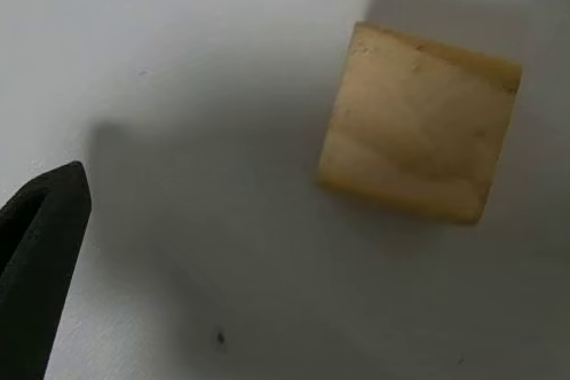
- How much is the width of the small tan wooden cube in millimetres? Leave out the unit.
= 25
